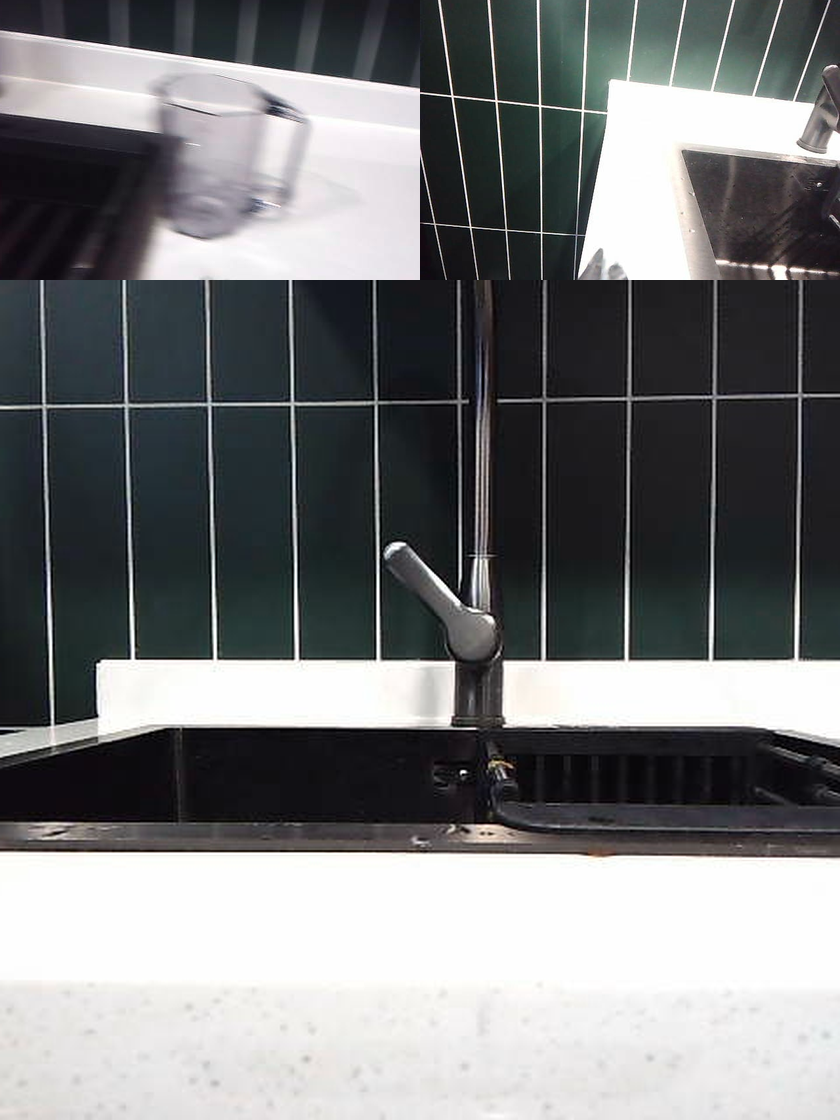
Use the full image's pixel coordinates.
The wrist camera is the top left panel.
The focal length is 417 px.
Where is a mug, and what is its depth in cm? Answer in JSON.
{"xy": [224, 154], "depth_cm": 27.7}
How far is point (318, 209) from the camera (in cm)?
35.9
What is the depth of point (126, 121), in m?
0.461
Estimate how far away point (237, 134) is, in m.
0.270
